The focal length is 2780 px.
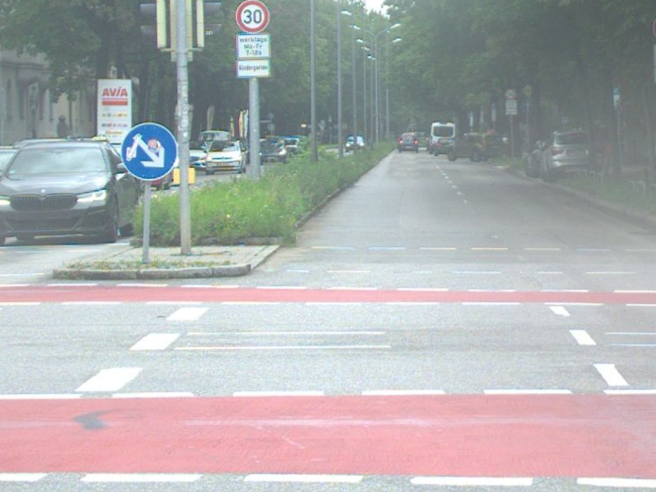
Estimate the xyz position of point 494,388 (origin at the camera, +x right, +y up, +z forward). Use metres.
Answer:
(0.98, -0.83, 16.36)

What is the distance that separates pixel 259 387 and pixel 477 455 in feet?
12.4

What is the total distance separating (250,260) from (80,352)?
1074cm

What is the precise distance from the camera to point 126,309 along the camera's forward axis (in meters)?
23.6

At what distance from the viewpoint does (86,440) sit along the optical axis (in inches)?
545

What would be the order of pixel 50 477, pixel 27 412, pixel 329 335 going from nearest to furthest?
pixel 50 477 < pixel 27 412 < pixel 329 335

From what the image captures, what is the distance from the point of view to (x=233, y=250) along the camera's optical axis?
33.9m

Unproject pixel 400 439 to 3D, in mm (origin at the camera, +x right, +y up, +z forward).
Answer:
(357, -946, 13694)

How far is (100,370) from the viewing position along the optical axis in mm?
17955

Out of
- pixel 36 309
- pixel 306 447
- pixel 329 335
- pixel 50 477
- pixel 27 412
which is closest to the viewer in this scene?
pixel 50 477

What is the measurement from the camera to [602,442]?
44.1ft

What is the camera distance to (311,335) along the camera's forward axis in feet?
67.7

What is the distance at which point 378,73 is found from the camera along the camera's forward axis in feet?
166

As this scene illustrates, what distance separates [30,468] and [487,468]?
82.0 inches

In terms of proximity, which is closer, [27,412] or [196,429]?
[196,429]

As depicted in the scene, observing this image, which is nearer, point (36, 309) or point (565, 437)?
point (565, 437)

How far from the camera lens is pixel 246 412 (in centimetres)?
1502

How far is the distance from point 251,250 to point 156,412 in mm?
18667

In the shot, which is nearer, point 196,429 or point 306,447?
point 306,447

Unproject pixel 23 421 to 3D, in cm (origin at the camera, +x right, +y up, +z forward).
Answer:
(-159, -91, 1464)

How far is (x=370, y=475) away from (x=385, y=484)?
0.37 meters

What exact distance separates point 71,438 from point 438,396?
8.91 ft

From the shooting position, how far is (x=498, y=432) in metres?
13.9
